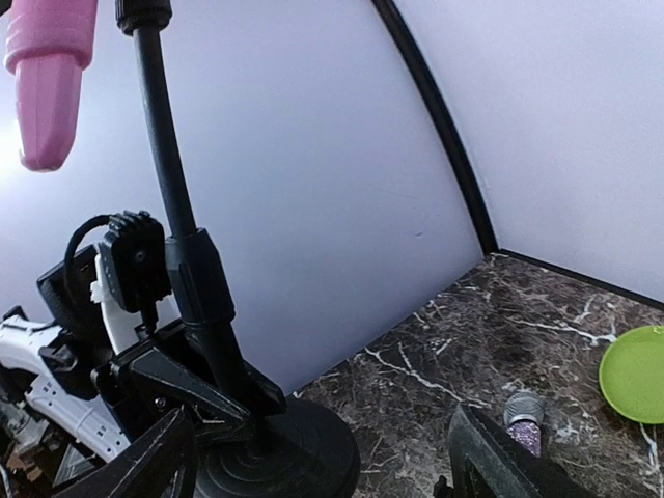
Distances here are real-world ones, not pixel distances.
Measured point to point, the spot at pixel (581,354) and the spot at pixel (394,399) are 29 centimetres apart.
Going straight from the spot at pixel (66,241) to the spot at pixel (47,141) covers 57 centimetres.
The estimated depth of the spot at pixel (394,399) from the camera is 51 centimetres.
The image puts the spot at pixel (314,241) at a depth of 65 centimetres.
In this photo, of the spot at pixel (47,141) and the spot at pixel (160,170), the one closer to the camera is the spot at pixel (47,141).
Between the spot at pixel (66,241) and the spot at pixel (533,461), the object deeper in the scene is the spot at pixel (66,241).
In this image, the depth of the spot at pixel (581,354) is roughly 39 centimetres.
